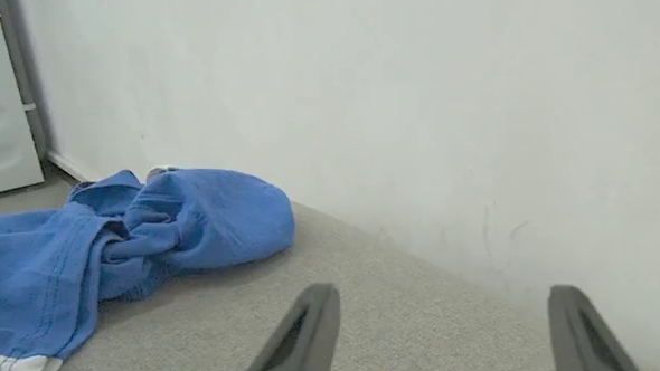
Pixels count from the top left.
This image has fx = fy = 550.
The 3D distance between the surface at x=477, y=97 and the surface at x=413, y=279 comes to 0.20 m.
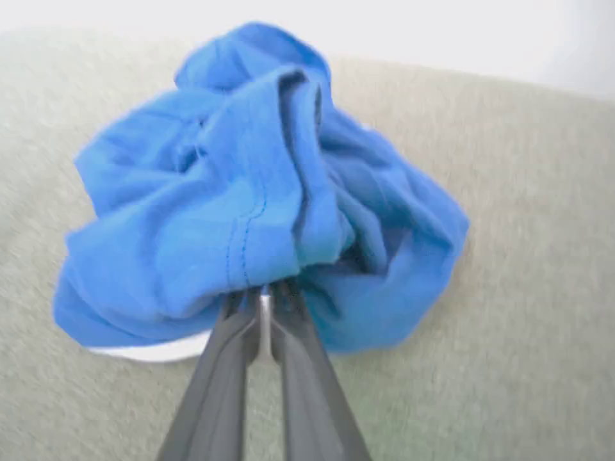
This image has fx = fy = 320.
The 3D distance between the surface at x=568, y=71 and the surface at x=97, y=181 comes to 0.50 m.
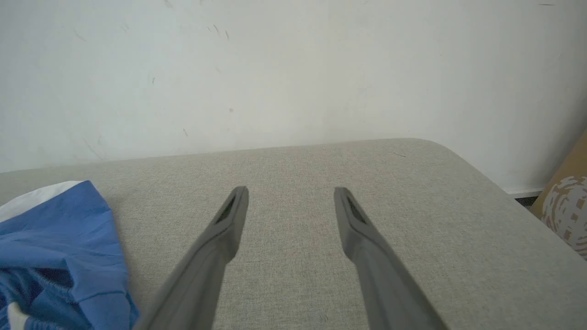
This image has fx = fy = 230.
The 3D distance between the surface at x=146, y=79 and the surface at x=146, y=32 comes to 0.09 m.
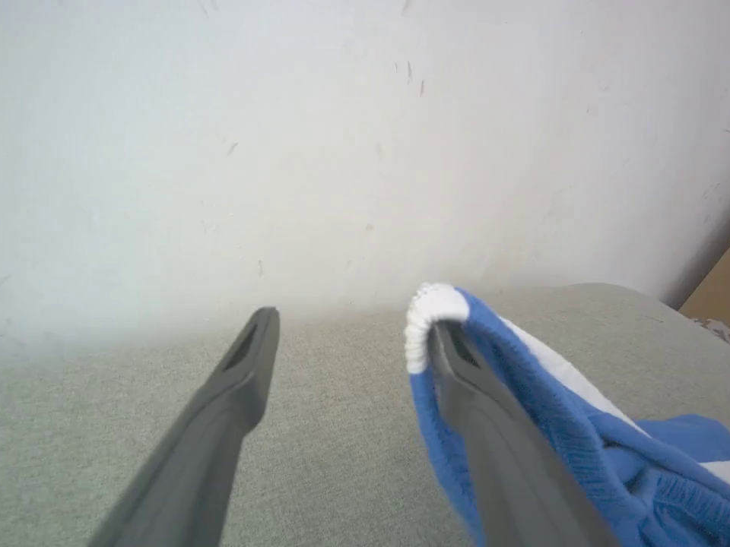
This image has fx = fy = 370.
The 3D distance between the surface at x=636, y=84 and the surface at x=547, y=245 comes to 0.24 m.
